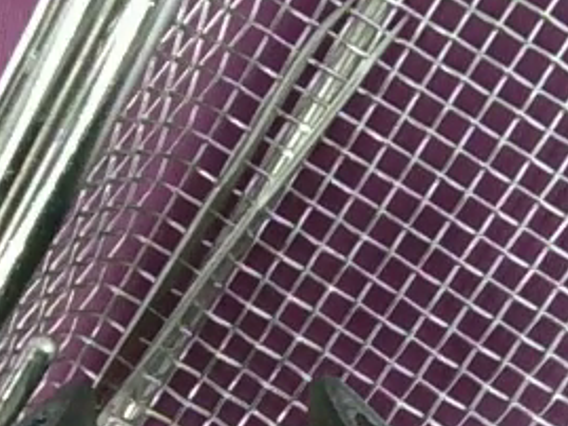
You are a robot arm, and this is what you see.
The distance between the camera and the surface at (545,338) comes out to 15.4 cm.
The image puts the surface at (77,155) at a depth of 9.4 cm.
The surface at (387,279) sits 15.6 cm from the camera.
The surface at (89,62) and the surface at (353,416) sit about 5.9 cm from each other.
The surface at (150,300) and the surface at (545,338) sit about 6.7 cm from each other.
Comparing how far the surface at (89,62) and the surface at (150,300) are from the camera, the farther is the surface at (150,300).
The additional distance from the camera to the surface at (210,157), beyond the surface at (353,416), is 3.4 cm.
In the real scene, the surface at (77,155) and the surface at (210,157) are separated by 6.2 cm, point to point.
